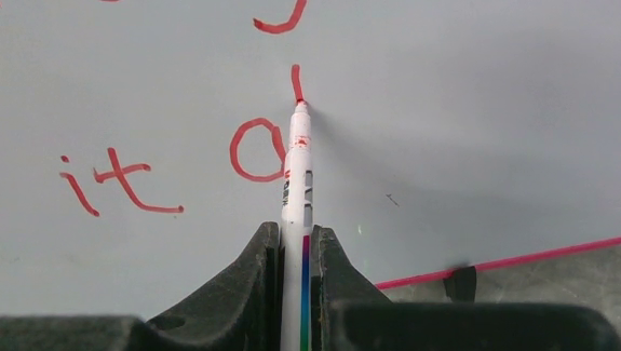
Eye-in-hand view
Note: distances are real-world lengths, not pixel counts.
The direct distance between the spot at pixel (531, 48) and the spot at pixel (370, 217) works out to 10.4 centimetres.
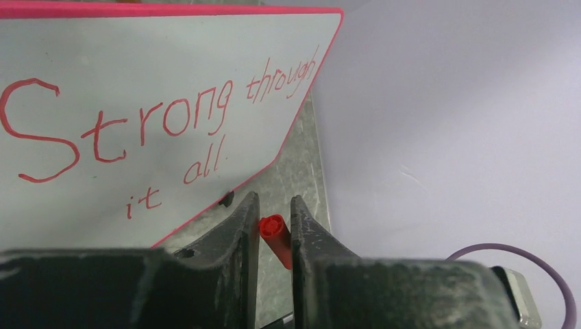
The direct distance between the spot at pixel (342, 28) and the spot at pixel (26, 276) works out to 88.8 centimetres.
